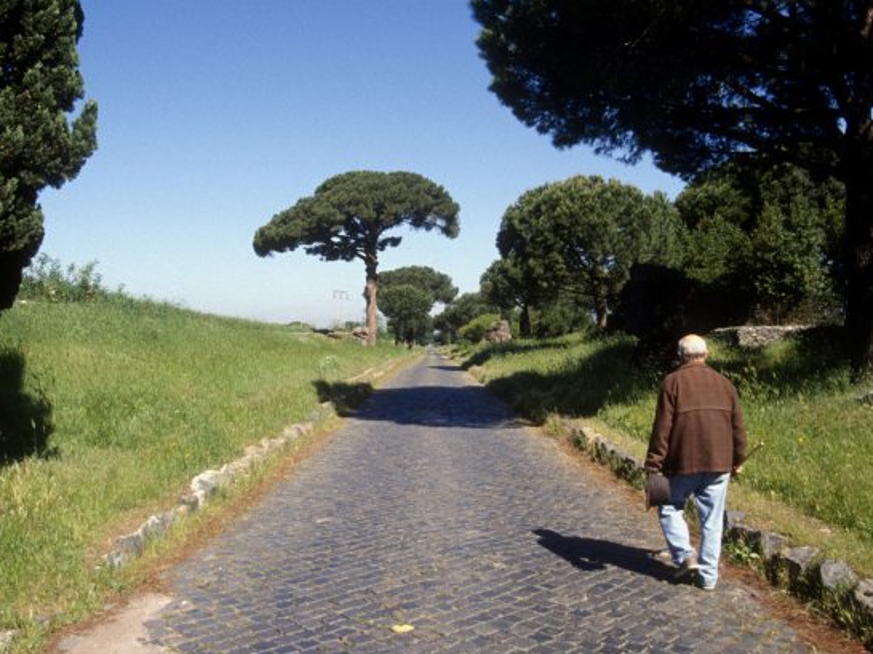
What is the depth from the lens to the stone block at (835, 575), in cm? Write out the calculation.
Edges: (817, 578), (858, 578)
Actual size parallel to the image plane ≈ 28.5 cm
Size in the image = 858 - 817 = 41 px
Focal length ≈ 680 px
Depth = focal length · actual size / size in the image = 680 · 28.5 / 41 = 472.7 cm
